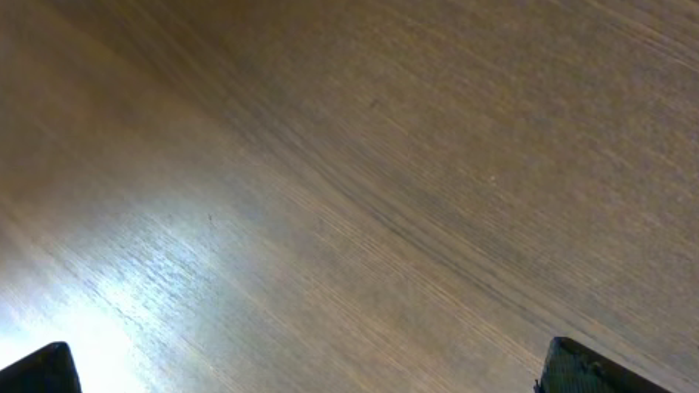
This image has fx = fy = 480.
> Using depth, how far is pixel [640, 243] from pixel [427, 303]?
About 0.126 m
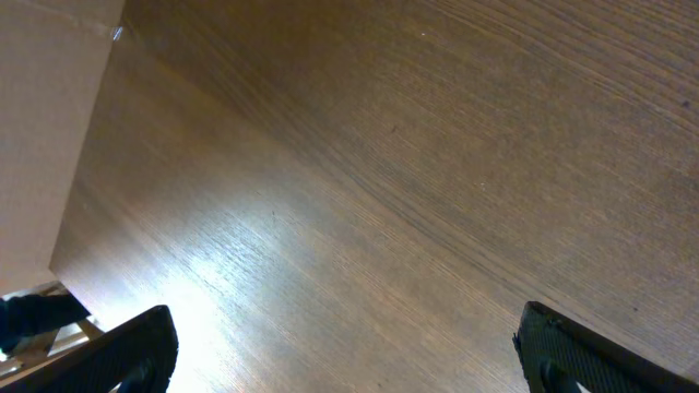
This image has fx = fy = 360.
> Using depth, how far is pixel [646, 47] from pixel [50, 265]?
About 0.765 m
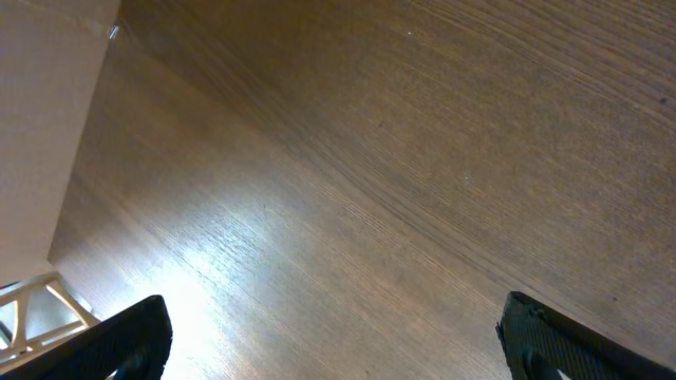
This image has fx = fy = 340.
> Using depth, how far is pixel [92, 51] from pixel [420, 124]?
About 0.425 m
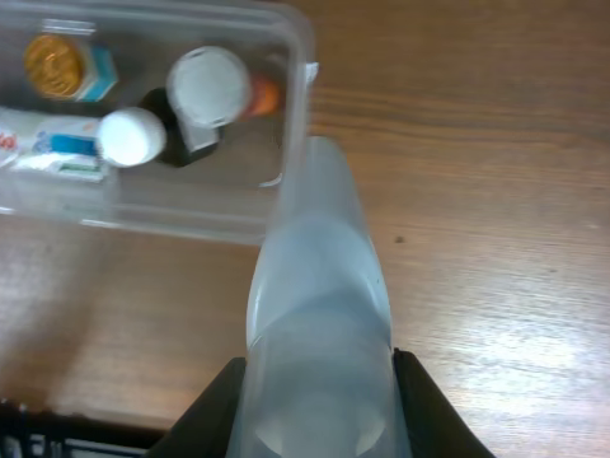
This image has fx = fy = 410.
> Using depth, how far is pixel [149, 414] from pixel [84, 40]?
About 0.359 m
